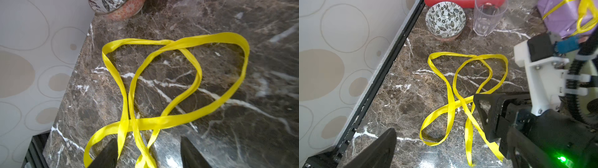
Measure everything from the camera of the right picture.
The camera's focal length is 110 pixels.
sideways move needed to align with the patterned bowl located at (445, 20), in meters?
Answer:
0.017 m to the left
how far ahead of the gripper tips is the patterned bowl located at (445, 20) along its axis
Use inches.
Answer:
about 12.9 in
